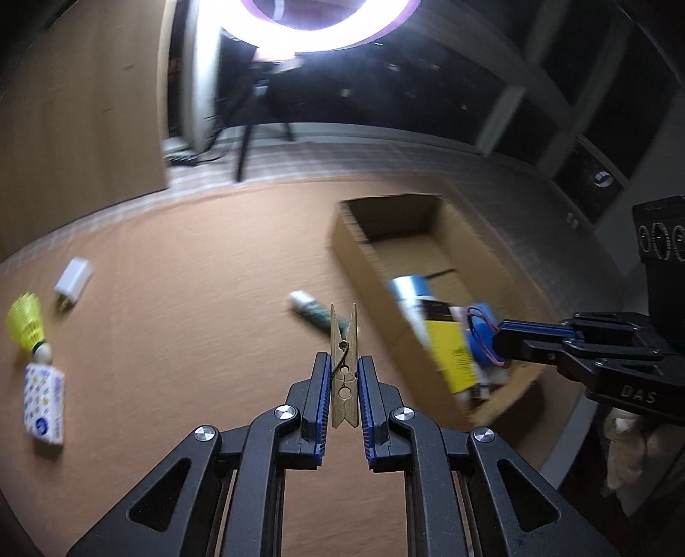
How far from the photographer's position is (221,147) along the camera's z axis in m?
0.401

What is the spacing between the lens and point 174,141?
14.32 inches

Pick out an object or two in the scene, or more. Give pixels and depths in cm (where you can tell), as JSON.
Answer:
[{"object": "wooden clothespin", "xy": [344, 347], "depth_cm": 12.1}, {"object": "cardboard box", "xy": [364, 273], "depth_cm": 25.4}, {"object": "bright ring light", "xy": [325, 20]}, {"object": "hair tie", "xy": [480, 332]}]

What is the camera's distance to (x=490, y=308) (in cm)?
30.6

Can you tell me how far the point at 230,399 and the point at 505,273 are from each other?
33.1 centimetres

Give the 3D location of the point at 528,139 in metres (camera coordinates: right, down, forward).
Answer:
(0.866, -0.716, 0.850)

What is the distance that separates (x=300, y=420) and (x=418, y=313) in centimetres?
19.2

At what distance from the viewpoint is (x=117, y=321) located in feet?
0.641

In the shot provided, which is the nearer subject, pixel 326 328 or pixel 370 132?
pixel 326 328

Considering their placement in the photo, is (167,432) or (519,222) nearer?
(167,432)

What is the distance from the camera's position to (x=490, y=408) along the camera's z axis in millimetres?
200

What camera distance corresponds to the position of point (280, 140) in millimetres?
462

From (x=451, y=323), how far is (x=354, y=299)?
106 mm

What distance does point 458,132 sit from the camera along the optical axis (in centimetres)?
69.8

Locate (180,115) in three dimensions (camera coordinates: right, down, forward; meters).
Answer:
(-0.301, -0.324, 0.332)

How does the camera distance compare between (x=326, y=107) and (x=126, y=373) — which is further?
(x=326, y=107)

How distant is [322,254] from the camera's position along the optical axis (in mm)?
307

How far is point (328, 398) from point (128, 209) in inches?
15.64
